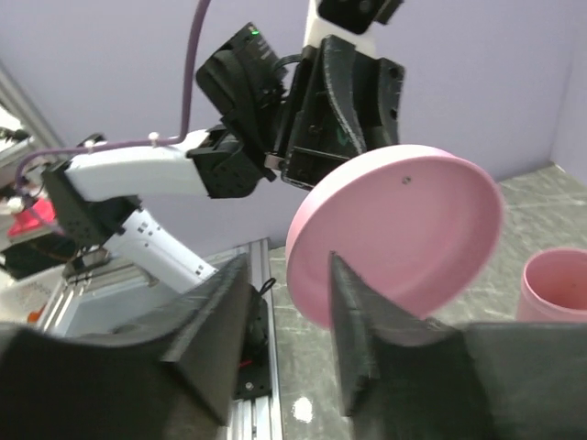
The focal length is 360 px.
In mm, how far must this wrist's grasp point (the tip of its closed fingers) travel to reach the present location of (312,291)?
44

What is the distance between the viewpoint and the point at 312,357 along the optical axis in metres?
0.62

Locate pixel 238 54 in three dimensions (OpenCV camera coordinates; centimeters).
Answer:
(-4.9, -13.0, 28.5)

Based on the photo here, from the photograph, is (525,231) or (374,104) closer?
(374,104)

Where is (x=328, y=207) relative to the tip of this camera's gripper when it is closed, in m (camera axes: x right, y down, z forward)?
(0.019, -0.023, 0.020)

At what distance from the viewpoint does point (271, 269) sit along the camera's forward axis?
820mm

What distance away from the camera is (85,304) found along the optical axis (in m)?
0.90

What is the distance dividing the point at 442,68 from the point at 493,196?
0.64 meters

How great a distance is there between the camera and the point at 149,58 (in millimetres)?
617

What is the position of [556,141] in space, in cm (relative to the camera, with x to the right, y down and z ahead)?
(59.7, -17.8, 83.1)

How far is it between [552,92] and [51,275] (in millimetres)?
1496

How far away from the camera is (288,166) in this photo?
0.24 metres

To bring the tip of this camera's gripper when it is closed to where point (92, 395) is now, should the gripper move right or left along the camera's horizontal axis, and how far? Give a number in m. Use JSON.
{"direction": "left", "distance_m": 0.021}

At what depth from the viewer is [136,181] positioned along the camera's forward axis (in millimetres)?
410

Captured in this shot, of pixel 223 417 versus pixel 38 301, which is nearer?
pixel 223 417

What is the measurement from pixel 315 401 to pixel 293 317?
0.17m

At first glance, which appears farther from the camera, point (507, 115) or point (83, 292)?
point (83, 292)

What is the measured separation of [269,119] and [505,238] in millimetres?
596

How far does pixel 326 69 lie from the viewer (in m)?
0.23

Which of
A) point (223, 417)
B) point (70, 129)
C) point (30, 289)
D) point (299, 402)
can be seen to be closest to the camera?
point (223, 417)

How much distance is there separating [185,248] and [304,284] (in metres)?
0.41

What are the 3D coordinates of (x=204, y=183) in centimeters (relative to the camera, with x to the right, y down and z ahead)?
(-10.0, -3.6, 37.8)

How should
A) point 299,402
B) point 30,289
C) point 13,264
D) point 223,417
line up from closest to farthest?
point 223,417
point 299,402
point 30,289
point 13,264

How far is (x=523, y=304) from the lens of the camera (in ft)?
1.56

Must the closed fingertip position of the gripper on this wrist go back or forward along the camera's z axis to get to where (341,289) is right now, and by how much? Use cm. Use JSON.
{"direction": "back", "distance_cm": 4.3}

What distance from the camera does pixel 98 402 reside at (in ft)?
0.15

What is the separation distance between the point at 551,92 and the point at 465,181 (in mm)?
795
